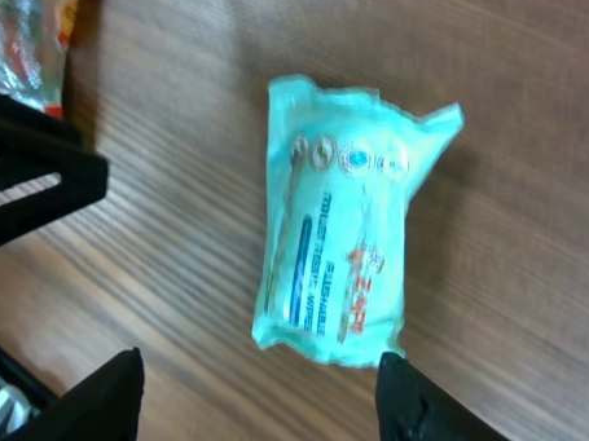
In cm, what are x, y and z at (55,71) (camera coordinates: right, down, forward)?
(-13.2, -8.2, 21.9)

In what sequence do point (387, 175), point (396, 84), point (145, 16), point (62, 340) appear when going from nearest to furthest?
point (387, 175) < point (396, 84) < point (145, 16) < point (62, 340)

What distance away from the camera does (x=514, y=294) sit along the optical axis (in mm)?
189

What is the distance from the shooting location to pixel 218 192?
0.224 m

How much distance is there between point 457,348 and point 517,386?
2.9 cm

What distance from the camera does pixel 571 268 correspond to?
0.590 feet

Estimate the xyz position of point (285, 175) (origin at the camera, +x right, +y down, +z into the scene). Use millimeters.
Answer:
(-5, -20, 189)

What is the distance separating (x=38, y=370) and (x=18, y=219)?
0.242 meters

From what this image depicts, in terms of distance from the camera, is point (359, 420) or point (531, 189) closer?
point (531, 189)

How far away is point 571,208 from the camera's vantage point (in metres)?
0.175

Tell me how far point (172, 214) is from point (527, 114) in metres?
0.178

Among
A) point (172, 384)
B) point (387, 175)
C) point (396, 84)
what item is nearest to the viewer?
point (387, 175)

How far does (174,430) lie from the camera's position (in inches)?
10.66

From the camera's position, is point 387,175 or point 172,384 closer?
point 387,175

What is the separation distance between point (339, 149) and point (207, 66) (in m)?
0.090

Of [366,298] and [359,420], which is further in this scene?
[359,420]

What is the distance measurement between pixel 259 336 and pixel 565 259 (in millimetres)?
139

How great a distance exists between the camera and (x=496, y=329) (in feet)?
0.636

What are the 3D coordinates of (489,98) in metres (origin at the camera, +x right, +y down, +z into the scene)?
(0.079, -0.049, 0.176)

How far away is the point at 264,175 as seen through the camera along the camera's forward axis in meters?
0.213

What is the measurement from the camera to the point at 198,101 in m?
0.216

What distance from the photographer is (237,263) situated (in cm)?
22.9

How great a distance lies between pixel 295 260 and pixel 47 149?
104mm
